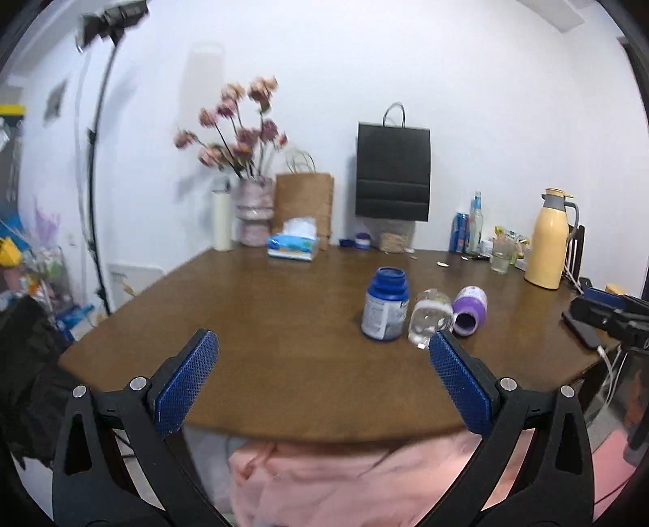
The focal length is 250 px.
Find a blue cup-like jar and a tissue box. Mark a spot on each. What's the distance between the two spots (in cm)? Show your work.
Blue cup-like jar: at (386, 299), depth ≈ 32.9 cm
Tissue box: at (282, 246), depth ≈ 72.2 cm
Difference across the image ≈ 22.1 cm
Depth difference = 72.2 - 32.9 = 39.3 cm
Total distance = sqrt(difference across the image^2 + depth difference^2) = sqrt(22.1^2 + 39.3^2) = 45.1 cm
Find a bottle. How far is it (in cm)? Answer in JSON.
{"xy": [431, 317], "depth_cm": 32.5}
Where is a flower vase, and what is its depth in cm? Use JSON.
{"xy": [253, 194], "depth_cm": 80.1}
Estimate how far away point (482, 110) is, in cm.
79.8
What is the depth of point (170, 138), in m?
0.84
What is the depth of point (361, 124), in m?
0.75
